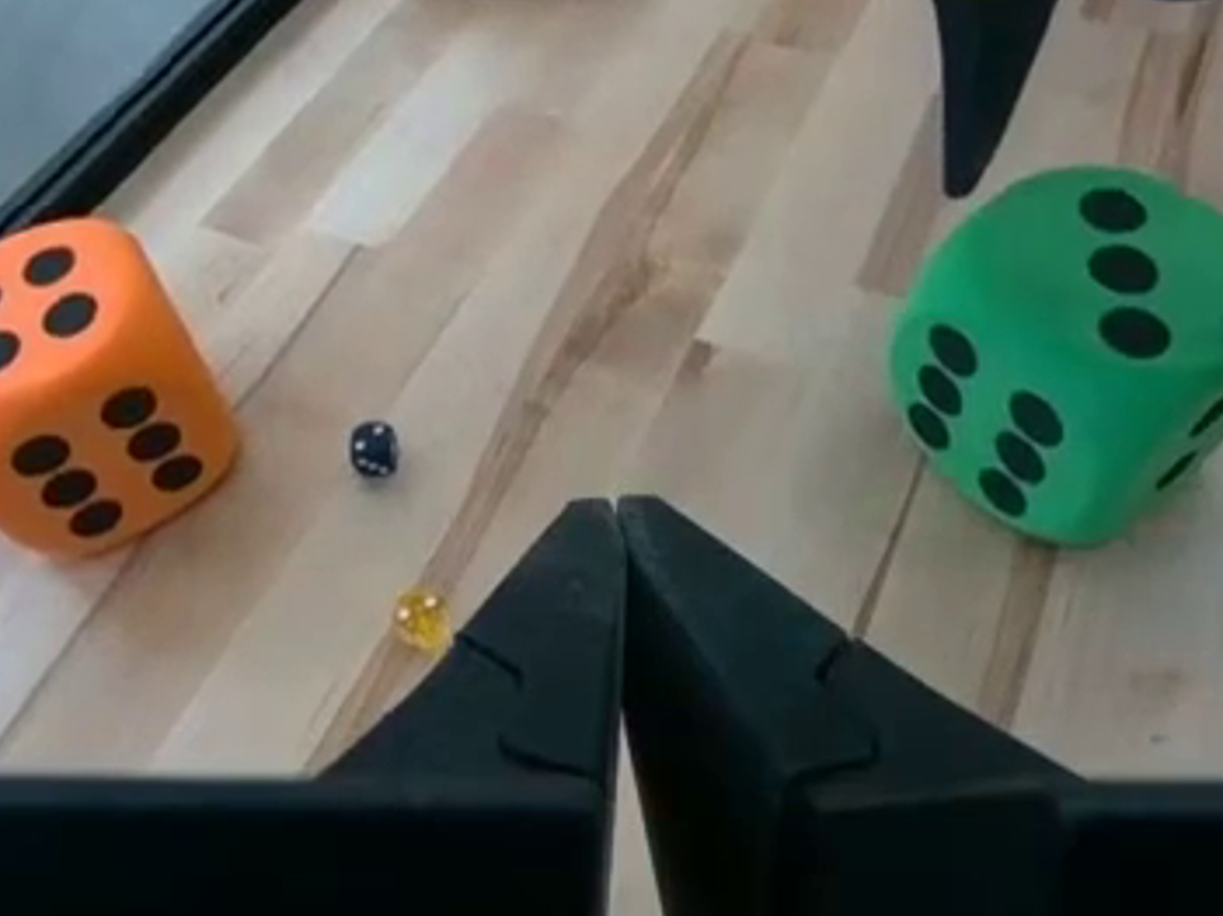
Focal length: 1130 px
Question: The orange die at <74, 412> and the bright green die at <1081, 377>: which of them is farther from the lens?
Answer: orange die

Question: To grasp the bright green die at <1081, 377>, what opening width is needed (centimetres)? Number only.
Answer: 10.2

